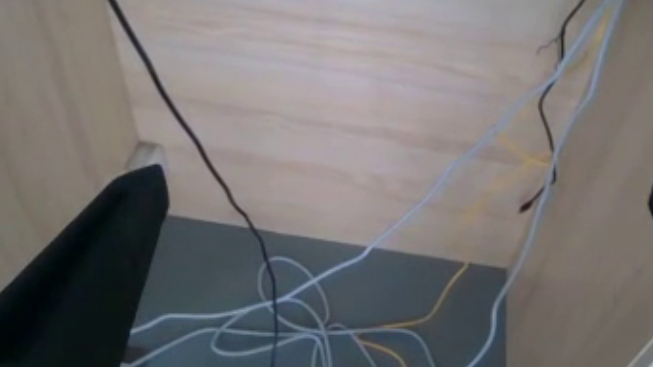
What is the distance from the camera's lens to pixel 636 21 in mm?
740

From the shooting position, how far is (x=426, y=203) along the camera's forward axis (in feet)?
3.53

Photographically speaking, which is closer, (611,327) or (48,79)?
(611,327)

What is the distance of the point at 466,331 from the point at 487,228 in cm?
18.8

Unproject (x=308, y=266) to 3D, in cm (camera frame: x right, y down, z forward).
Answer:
(-3.2, 15.4, 115.0)

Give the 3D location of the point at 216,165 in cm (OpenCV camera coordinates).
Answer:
(-18.9, -3.0, 109.9)

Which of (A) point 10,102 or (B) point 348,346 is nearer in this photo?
(A) point 10,102

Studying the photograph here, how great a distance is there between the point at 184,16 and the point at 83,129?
0.27m

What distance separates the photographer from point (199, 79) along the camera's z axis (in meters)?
0.97

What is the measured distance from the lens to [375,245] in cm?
117.2

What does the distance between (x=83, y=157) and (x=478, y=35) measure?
0.66 metres

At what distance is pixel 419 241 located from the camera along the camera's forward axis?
1.16m

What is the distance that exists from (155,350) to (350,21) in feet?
2.01

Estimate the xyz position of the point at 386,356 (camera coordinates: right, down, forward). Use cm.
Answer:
(10.3, 29.6, 104.9)

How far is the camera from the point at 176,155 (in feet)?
3.68

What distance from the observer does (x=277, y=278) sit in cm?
113.4

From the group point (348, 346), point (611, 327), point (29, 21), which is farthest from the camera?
point (348, 346)

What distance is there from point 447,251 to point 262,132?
16.43 inches

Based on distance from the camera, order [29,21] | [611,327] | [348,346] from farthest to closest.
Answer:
[348,346], [29,21], [611,327]

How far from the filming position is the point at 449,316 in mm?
1099

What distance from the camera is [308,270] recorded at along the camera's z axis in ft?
3.75

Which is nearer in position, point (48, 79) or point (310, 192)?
point (48, 79)

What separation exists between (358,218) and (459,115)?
0.986 ft
